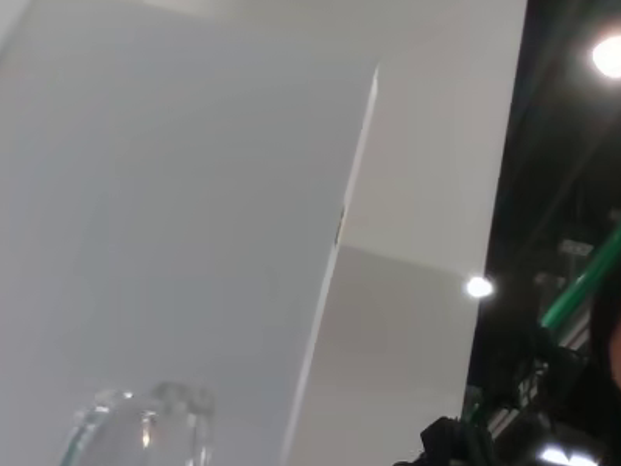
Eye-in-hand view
From where the picture was taken, point (505,52) is about 2.21m away.
From where the picture was taken, point (58,449) is about 0.76m away.
From where the picture was taken, point (347,420) is about 1.74m away.
From where the picture was taken, point (410,301) is about 1.87m away.
From where the picture was taken, point (249,136) is about 0.93m away.
From where the picture was taken, point (363,448) is about 1.72m away.
